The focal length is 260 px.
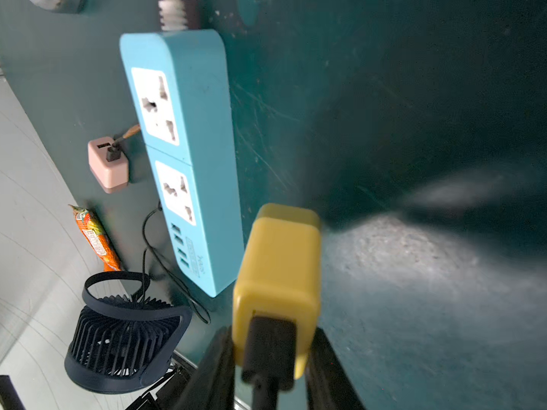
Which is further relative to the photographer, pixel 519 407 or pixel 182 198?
pixel 182 198

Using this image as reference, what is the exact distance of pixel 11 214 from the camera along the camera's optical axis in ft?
1.928

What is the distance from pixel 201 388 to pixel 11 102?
0.882 metres

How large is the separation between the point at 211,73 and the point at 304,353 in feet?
0.396

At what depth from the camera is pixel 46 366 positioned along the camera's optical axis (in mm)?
599

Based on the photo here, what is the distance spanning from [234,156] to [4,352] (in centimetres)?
78.7

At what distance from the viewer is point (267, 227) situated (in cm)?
9.2

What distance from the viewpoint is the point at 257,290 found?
7.4cm

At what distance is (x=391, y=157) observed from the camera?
0.332 feet

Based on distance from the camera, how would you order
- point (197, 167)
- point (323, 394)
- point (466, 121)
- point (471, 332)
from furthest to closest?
point (197, 167), point (471, 332), point (466, 121), point (323, 394)

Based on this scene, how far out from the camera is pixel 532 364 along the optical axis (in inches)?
3.93

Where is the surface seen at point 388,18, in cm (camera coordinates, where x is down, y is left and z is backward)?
(-5.7, -3.7, -8.5)

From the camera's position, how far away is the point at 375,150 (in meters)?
0.104

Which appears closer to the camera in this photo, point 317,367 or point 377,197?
point 317,367

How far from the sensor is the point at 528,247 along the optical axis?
0.283ft

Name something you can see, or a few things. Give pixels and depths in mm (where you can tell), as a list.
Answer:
- dark blue fan (123, 339): 323 mm
- black cable (268, 371)

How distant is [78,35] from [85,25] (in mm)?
26

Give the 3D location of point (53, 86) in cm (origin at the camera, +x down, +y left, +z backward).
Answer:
(-16.1, 32.1, -35.4)
